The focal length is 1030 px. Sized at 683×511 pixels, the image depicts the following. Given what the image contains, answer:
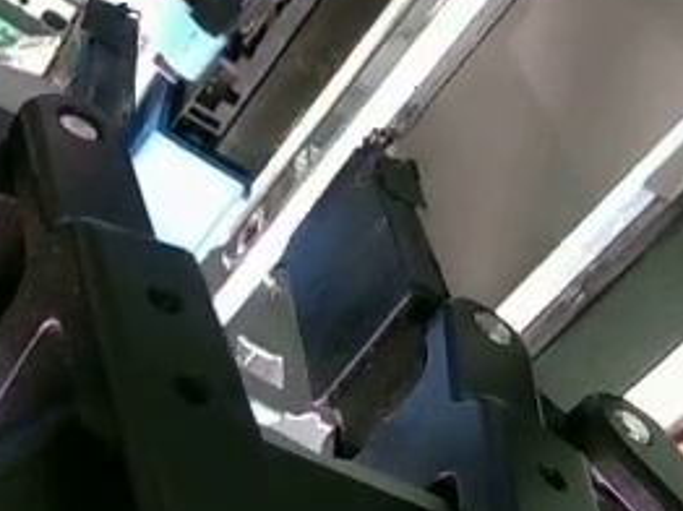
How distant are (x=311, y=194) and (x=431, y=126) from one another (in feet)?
0.494

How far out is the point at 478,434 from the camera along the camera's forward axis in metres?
0.102

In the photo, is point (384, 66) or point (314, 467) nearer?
point (314, 467)

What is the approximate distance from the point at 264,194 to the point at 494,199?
8.8cm

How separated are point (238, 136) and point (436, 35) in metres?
0.039

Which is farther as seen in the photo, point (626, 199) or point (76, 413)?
point (626, 199)

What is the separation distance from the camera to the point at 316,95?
18.5 centimetres

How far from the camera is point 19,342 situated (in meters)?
0.094

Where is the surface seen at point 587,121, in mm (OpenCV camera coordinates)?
(55, -31, 245)

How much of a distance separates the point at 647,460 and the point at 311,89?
0.092 m

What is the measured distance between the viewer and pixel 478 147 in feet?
0.975

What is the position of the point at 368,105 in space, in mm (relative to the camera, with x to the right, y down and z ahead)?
(5, -27, 186)

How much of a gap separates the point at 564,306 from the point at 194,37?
8.3cm

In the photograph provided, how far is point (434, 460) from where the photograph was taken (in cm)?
10.7

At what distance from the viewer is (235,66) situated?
7.12 inches

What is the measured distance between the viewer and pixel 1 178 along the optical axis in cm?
10.2

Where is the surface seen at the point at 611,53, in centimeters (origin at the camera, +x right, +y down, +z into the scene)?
(6.2, -4.7, 24.9)

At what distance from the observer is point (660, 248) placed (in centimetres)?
18.1

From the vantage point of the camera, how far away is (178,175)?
7.38 inches

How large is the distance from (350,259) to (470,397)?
36 mm
